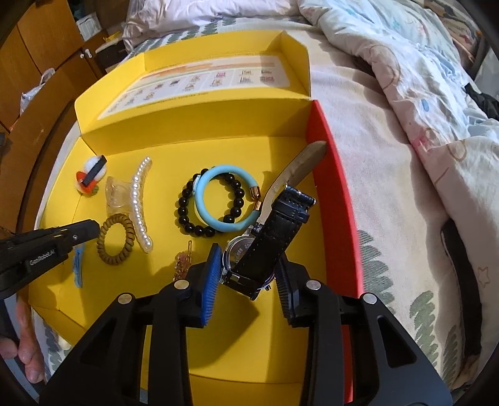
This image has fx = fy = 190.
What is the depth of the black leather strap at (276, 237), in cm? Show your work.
Physical size ≈ 1.7 cm
Opposite edges: (261, 228), (289, 245)
Size in pixels = √((289 − 261)² + (245 − 228)²) = 33 px
Distance from the camera = focal length × physical size / size in pixels = 190 × 1.7 / 33 = 9.8 cm
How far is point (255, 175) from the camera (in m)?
0.191
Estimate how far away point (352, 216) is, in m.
0.107
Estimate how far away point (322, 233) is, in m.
0.157
